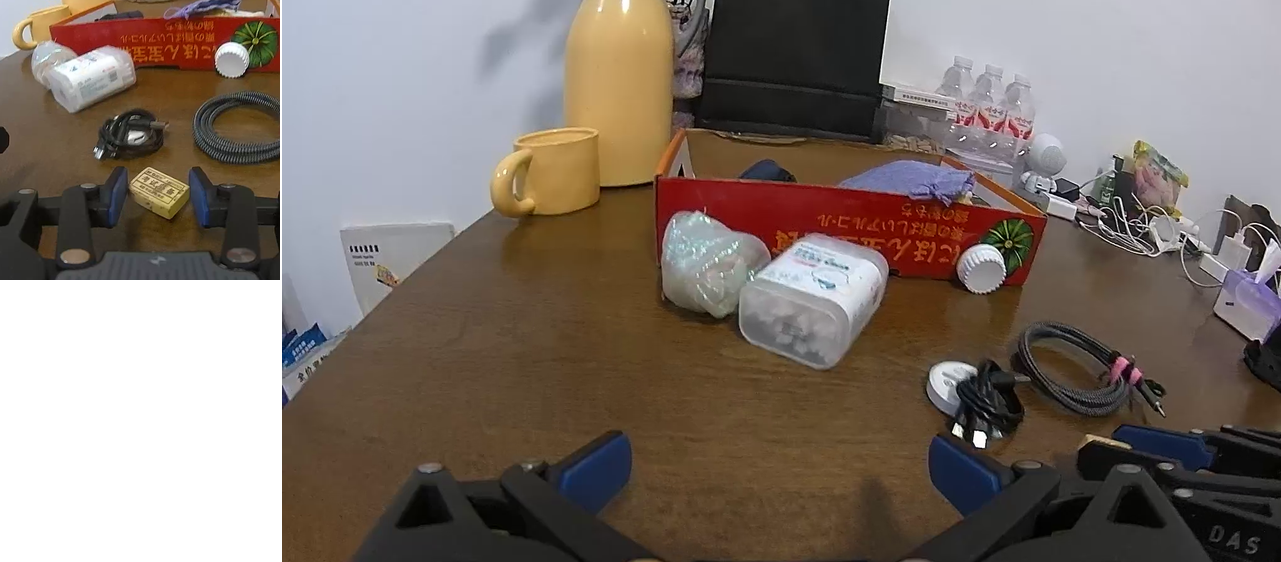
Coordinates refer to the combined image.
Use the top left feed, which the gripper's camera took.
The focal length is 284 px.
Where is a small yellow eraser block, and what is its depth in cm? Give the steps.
Location: (159, 192)
Opposite edges: (150, 210), (167, 174)
Apparent span = sqrt((167 - 150)**2 + (210 - 174)**2) = 40 px
Real span ~ 2.3 cm
Distance = focal length * real span / apparent span = 284 * 2.3 / 40 = 16.3 cm
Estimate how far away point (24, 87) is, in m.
0.383
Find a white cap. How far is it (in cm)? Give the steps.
Location: (231, 59)
Opposite edges: (231, 42), (231, 78)
Apparent span = 78 - 42 = 36 px
Real span ~ 4.3 cm
Distance = focal length * real span / apparent span = 284 * 4.3 / 36 = 33.9 cm
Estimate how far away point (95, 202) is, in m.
0.093
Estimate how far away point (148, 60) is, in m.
0.370
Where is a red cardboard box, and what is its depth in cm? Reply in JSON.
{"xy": [172, 44], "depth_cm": 34.9}
